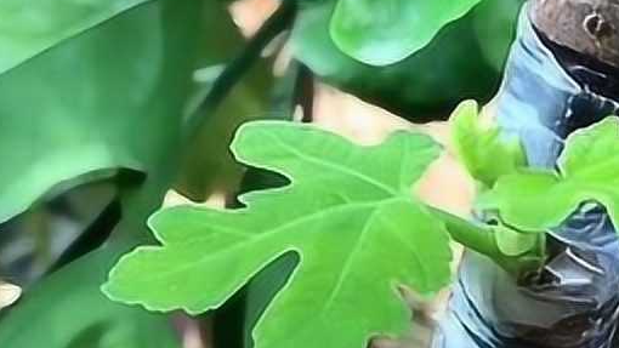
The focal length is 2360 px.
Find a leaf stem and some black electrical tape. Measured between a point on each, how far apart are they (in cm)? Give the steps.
Leaf stem: pixel (484, 243), depth ≈ 37.4 cm
Black electrical tape: pixel (538, 319), depth ≈ 40.0 cm
Offset in the image plane ≈ 1.5 cm
Depth offset = 40.0 - 37.4 = 2.6 cm
Distance = √(offset in the image plane² + depth offset²) = √(1.5² + 2.6²) = 3.0 cm
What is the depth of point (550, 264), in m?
0.391
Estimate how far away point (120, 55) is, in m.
0.609
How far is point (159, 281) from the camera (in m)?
0.355
